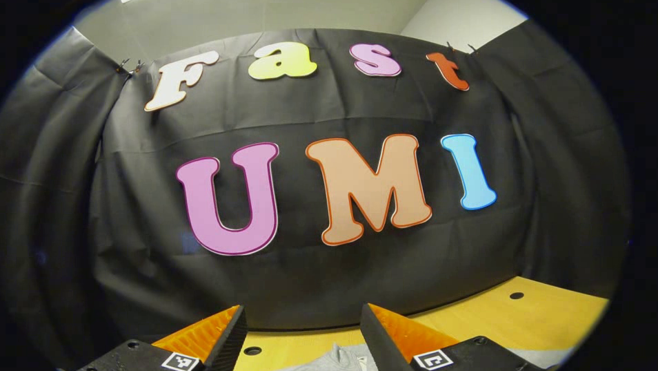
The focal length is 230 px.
### Need depth of the spot at (316, 122) from the camera.
A: 0.93 meters
B: 0.43 meters
C: 0.63 meters
C

### Guess how far the spot at (358, 298) is from the lens.
A: 0.54 meters
B: 0.36 meters
C: 0.24 meters
D: 0.83 meters
A

### please estimate depth for the spot at (433, 279)
A: 0.55 meters
B: 0.77 meters
A

